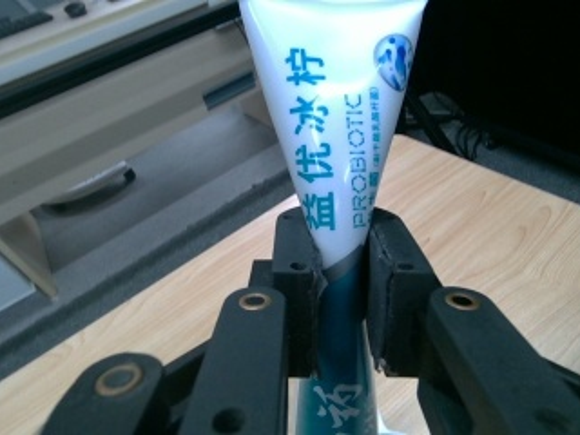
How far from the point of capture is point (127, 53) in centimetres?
90.2

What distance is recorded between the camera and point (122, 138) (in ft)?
4.29

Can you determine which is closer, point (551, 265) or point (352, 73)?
point (352, 73)

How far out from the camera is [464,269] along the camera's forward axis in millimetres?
378

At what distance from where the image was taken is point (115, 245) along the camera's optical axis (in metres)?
1.54

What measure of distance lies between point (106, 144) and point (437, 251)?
1192 mm

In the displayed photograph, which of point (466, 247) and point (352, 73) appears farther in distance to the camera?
point (466, 247)

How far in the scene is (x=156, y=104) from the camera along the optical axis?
131.9 centimetres

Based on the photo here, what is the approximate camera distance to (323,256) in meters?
0.09

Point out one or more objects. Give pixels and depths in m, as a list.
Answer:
- white tube (328, 136): 0.078 m

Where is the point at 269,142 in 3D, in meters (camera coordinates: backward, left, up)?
(-1.855, 0.097, 0.354)

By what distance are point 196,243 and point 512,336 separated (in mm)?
1436

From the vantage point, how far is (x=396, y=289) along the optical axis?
0.250ft

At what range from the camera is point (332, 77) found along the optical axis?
7.4 cm

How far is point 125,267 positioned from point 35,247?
399 millimetres

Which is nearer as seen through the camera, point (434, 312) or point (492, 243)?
point (434, 312)

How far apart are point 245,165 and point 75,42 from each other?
33.21 inches

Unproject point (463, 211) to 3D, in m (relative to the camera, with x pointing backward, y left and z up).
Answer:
(-0.435, -0.193, 0.007)
